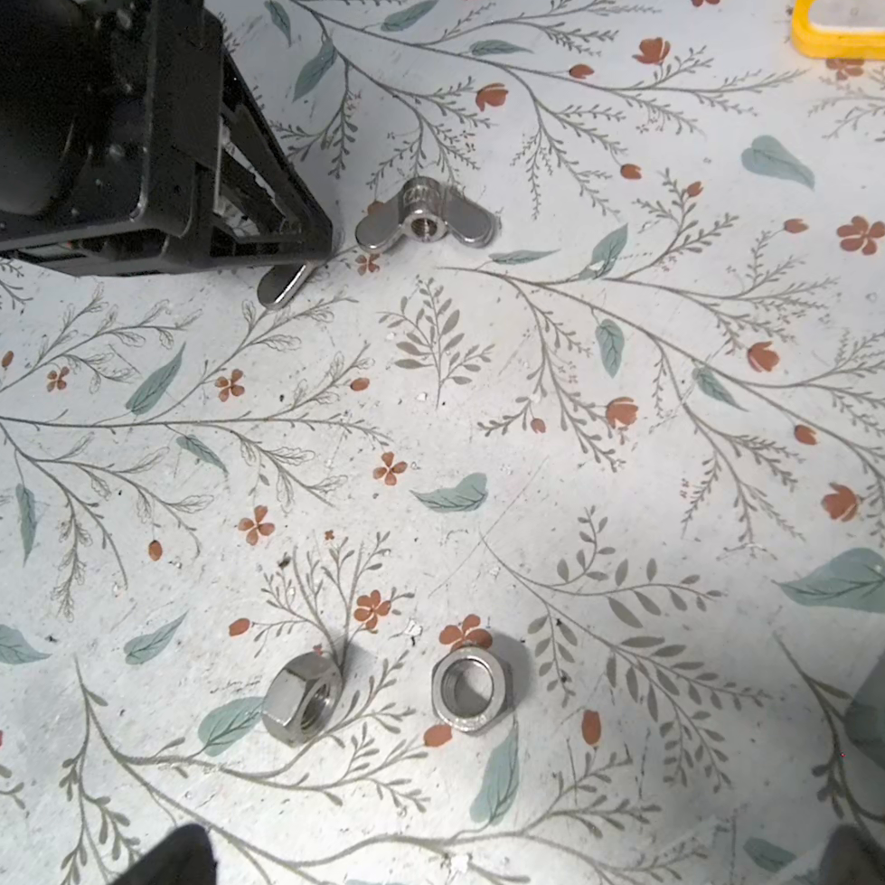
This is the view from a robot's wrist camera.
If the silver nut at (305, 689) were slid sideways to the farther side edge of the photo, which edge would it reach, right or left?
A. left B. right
B
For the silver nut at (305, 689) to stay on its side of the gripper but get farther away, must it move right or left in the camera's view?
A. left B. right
A
